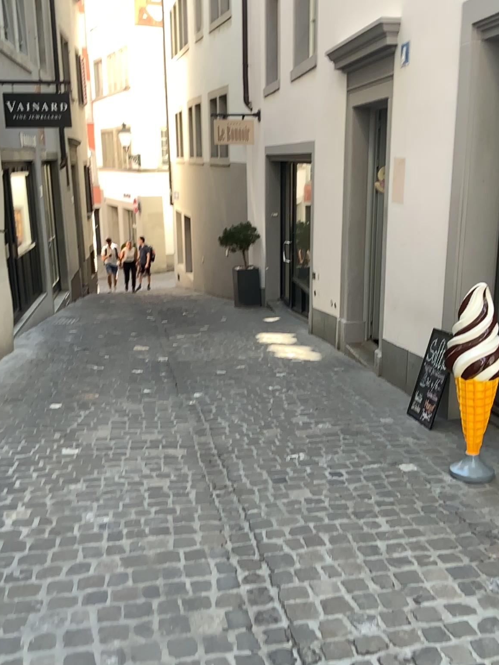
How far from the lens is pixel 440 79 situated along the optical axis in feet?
14.3

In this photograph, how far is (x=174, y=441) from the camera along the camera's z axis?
4.12m

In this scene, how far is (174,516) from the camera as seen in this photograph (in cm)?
304

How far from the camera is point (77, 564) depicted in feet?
8.57

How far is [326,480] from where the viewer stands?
3.42 m

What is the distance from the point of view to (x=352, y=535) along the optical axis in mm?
2793

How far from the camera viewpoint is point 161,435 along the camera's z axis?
167 inches

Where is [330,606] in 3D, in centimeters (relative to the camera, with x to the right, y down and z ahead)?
(27, 92, 230)

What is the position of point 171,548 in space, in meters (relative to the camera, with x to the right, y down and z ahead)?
(-0.31, 0.85, 2.73)

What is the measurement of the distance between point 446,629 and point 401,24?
415cm

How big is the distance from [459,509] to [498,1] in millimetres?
2553

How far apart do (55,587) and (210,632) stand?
63cm

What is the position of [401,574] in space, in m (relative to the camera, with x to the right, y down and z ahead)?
(0.55, 0.87, 2.48)

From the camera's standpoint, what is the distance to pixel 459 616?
2.21 meters

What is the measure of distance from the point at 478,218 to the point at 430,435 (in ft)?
4.32

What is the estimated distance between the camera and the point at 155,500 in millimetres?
3218

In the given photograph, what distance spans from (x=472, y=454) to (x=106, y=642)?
203 cm
